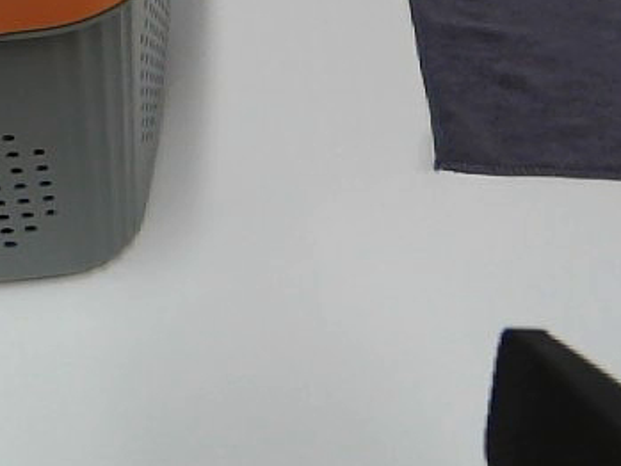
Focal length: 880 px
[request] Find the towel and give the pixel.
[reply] [612, 8]
